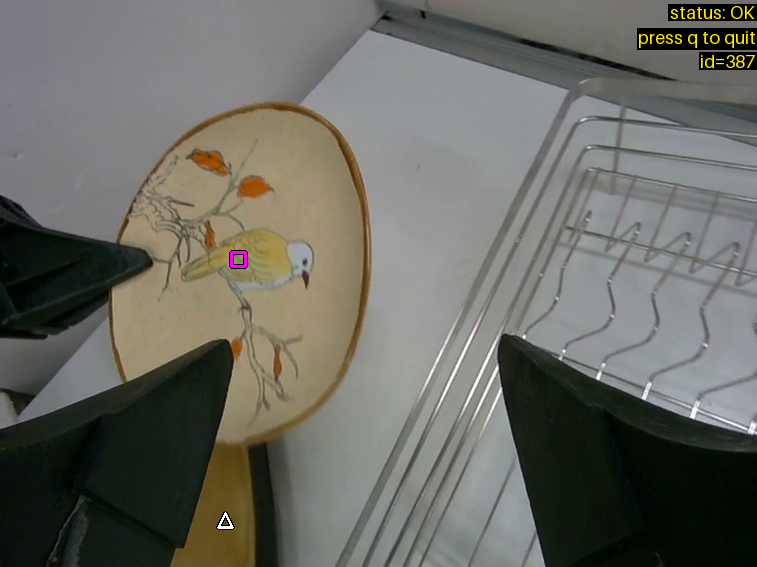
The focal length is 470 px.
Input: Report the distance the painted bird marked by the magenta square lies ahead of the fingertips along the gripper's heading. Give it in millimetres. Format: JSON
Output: {"estimate_mm": 111}
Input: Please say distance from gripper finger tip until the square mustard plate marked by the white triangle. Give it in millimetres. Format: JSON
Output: {"estimate_mm": 351}
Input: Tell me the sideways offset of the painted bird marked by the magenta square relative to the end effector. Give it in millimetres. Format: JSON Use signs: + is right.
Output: {"right_mm": -79}
